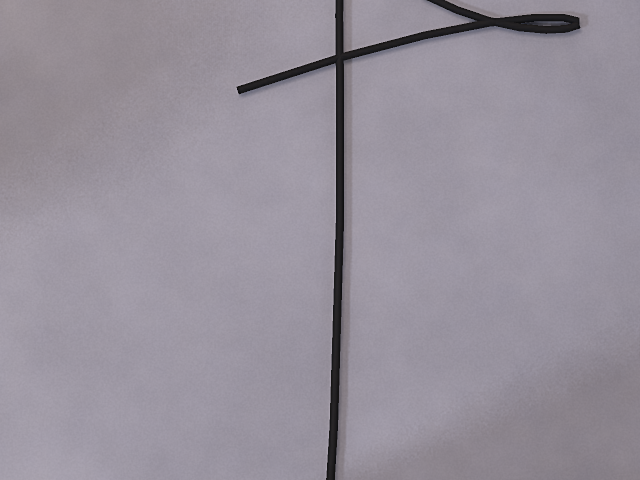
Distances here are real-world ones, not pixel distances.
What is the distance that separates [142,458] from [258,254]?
0.281 ft

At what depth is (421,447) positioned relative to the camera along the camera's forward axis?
1.849 feet

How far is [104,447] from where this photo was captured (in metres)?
0.56

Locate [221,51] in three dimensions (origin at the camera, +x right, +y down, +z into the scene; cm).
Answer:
(-3.8, -7.2, 60.0)

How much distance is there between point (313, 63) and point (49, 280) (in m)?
0.13

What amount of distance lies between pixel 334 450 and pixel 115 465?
0.256 feet

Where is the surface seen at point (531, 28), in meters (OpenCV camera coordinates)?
(0.082, -0.082, 0.604)

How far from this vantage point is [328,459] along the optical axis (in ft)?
1.83

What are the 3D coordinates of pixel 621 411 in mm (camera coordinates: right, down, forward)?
(110, 62, 570)

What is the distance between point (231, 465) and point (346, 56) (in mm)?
161

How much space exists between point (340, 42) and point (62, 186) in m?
0.12

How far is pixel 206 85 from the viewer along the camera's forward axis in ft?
1.96

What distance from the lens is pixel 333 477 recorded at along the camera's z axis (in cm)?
55.7

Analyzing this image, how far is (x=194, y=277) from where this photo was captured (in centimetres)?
57.6

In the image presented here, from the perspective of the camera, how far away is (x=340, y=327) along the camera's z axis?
0.57 meters

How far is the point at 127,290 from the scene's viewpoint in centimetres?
57.4

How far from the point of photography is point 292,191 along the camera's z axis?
58.6 centimetres
